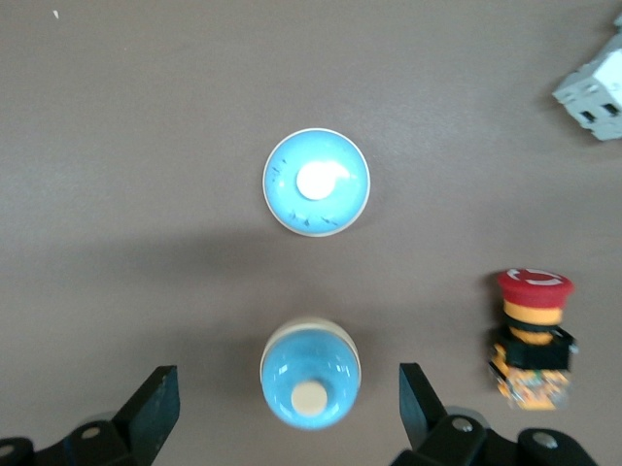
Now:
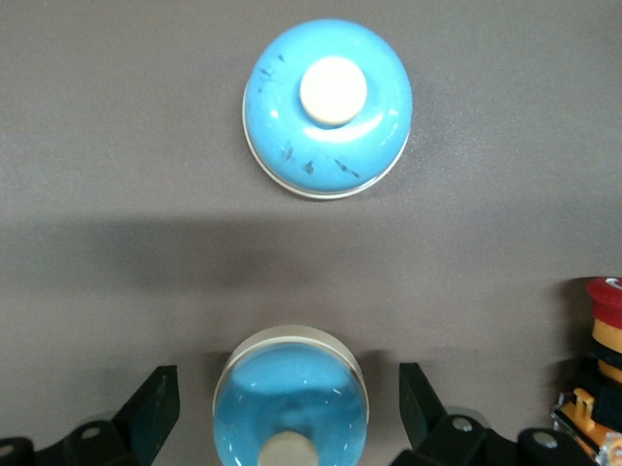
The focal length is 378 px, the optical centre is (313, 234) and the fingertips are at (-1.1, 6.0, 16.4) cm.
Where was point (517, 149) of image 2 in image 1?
[445, 191]
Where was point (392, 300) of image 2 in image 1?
[370, 295]
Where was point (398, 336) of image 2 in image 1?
[377, 319]
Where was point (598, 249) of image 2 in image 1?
[504, 251]
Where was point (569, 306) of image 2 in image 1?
[490, 290]
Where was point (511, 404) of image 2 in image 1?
[458, 360]
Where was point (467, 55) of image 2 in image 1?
[409, 134]
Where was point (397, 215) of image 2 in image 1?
[368, 240]
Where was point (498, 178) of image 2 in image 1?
[434, 210]
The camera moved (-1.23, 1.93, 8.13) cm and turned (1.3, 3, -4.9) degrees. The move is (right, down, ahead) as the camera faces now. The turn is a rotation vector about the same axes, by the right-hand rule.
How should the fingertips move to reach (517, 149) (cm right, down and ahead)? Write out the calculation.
Match in image 1: (445, 191)
Lens distortion: small
Corrected for the turn = (445, 191) rotated by (-1.3, -3, 4.9) degrees = (426, 211)
Parallax in x = 426 - 517 = -91 px
Pixels from centre = 426 - 313 = 113 px
Depth = (focal length * move right - pixels from centre * move ahead) / parallax = (378 * (-1.23) - 113 * 8.13) / (-91) = (-464.94 - 918.69) / (-91) = -1383.63 / (-91) = 15.2 cm
Right of the camera = (x - centre x) * depth / focal length = (517 - 313) * 15.2 / 378 = 8.2 cm
Down from the camera = (y - centre y) * depth / focal length = (149 - 234) * 15.2 / 378 = -3.4 cm
Offset = (right, down, depth) - fingertips = (8.2, -3.4, 15.2) - (-1.1, 6.0, 16.4) = (9.3, -9.4, -1.2) cm
Would closing now pinch that exact spot? no
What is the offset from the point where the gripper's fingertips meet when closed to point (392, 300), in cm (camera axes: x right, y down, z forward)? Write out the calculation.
Match in image 1: (370, 295)
Lens distortion: small
Corrected for the turn = (370, 295) rotated by (-1.3, -3, 4.9) degrees = (344, 307)
Parallax in x = 344 - 392 = -48 px
Pixels from centre = 344 - 313 = 31 px
Depth = (focal length * move right - pixels from centre * move ahead) / parallax = (378 * (-1.23) - 31 * 8.13) / (-48) = (-464.94 - 252.03) / (-48) = -716.97 / (-48) = 14.9 cm
Right of the camera = (x - centre x) * depth / focal length = (392 - 313) * 14.9 / 378 = 3.1 cm
Down from the camera = (y - centre y) * depth / focal length = (300 - 234) * 14.9 / 378 = 2.6 cm
Offset = (right, down, depth) - fingertips = (3.1, 2.6, 14.9) - (-1.1, 6.0, 16.4) = (4.2, -3.4, -1.5) cm
Would closing now pinch that exact spot? no
